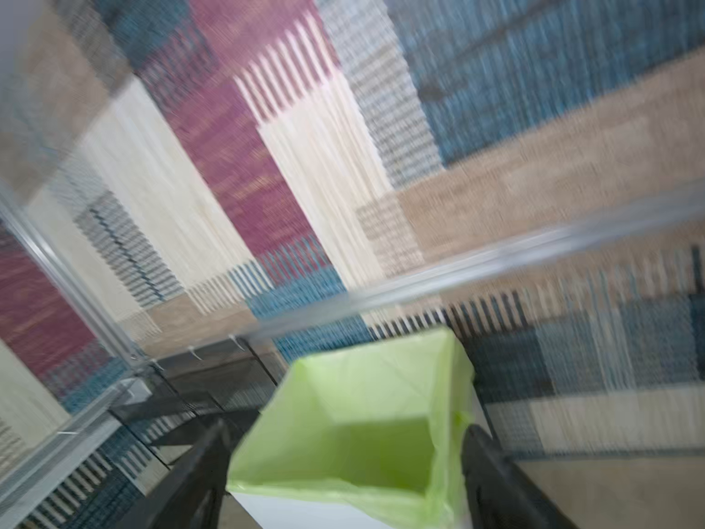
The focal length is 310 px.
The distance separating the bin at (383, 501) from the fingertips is 0.227 metres.
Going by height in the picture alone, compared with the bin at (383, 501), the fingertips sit higher.
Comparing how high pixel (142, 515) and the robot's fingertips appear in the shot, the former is lower.
